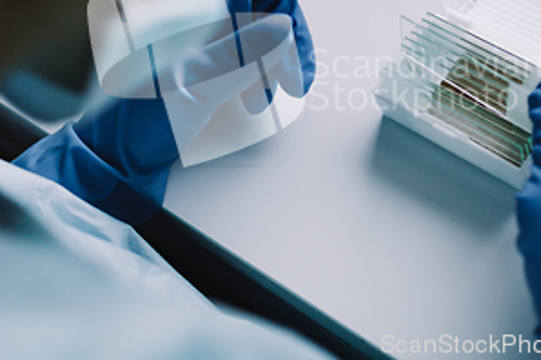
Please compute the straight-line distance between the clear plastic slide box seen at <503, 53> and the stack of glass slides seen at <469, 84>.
2.4 centimeters
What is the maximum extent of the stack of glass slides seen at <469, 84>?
8.5 centimeters
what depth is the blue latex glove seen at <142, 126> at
47.8 centimeters
